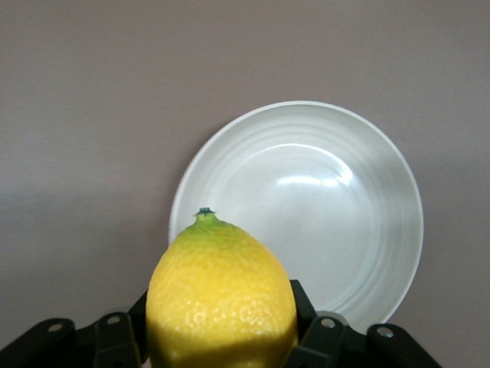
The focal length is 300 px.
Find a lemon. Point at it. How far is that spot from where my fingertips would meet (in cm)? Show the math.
Where the fingertips would meet: at (228, 299), depth ≈ 16.4 cm
Lemon: at (222, 307), depth ≈ 10.4 cm
Ahead = object depth - fingertip depth = 10.4 - 16.4 = -6.0 cm
Right of the fingertips ≈ 0.2 cm
Down from the fingertips ≈ -2.0 cm
Distance = sqrt(ahead^2 + right^2 + down^2) = sqrt((-6.0)^2 + 0.2^2 + (-2.0)^2) = 6.3 cm
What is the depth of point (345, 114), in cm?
22.5
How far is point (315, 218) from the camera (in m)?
0.241
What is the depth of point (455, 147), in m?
0.269
